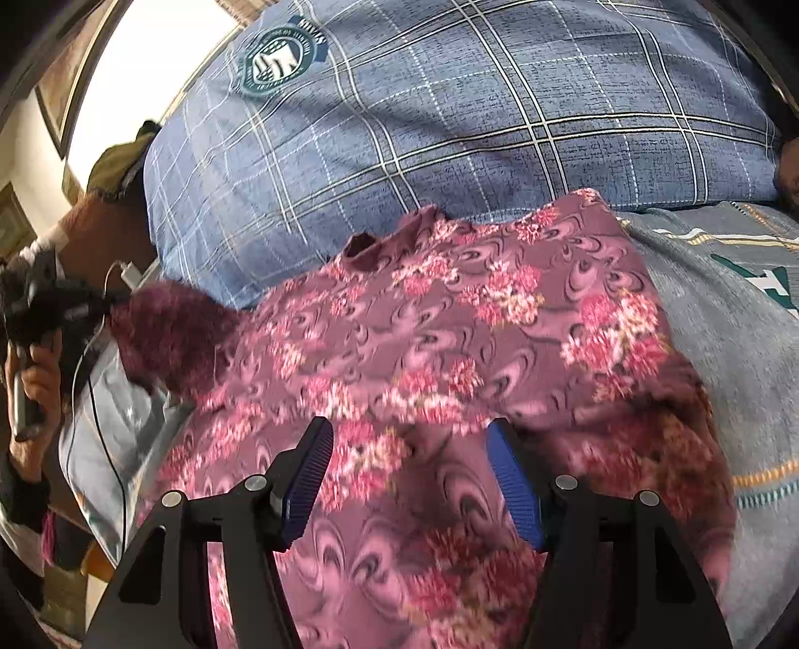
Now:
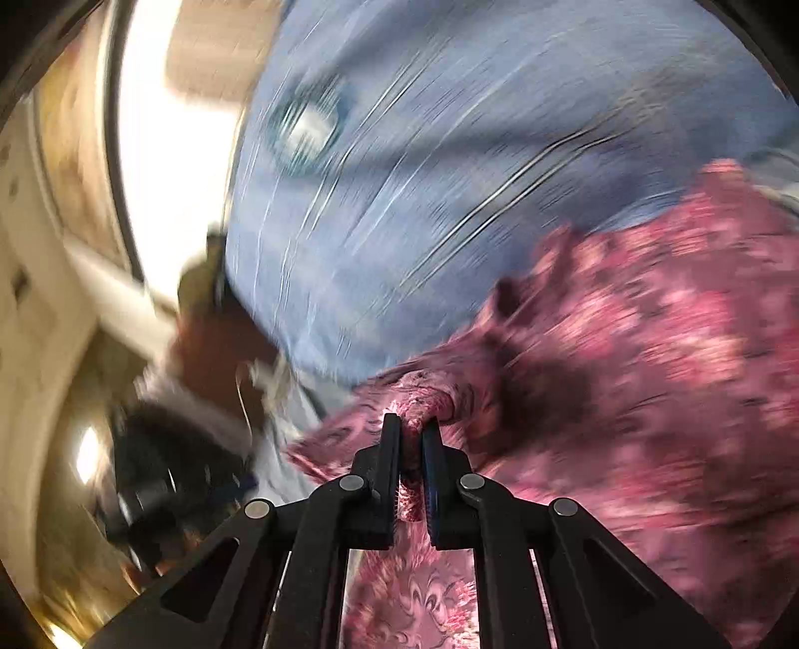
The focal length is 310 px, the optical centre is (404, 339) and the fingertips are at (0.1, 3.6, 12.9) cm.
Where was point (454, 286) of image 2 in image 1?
[326, 227]
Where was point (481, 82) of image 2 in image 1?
[426, 75]
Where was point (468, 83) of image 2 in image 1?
[417, 73]
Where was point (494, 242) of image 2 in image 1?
[371, 200]
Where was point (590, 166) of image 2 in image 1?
[476, 166]
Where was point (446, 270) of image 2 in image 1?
[324, 211]
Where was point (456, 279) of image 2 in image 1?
[329, 221]
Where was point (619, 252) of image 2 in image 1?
[471, 233]
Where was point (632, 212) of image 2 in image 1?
[499, 215]
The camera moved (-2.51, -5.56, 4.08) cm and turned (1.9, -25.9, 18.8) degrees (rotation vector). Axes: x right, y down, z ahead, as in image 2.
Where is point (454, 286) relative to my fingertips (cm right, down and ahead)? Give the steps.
Same point in image 1: (326, 227)
Lens distortion: too large to triangulate
Estimated depth: about 34.0 cm
Right of the camera = (x - centre x) * depth / focal length = (454 - 404) * 34.0 / 310 = 5.5 cm
Down from the camera = (y - centre y) * depth / focal length = (286 - 339) * 34.0 / 310 = -5.8 cm
Offset = (right, down, depth) - fingertips = (5.5, -5.8, 34.0) - (0.1, 3.6, 12.9) = (5.4, -9.4, 21.1) cm
Is that point where the fingertips would close? no
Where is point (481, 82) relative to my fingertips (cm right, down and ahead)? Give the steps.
Same point in image 1: (426, 75)
Lens distortion: too large to triangulate
Estimated depth: about 17.7 cm
Right of the camera: about 6.1 cm
Down from the camera: about -20.5 cm
Offset = (right, down, depth) - fingertips = (6.1, -20.5, 17.7) - (0.1, 3.6, 12.9) = (6.0, -24.1, 4.8) cm
Is that point where the fingertips would close? no
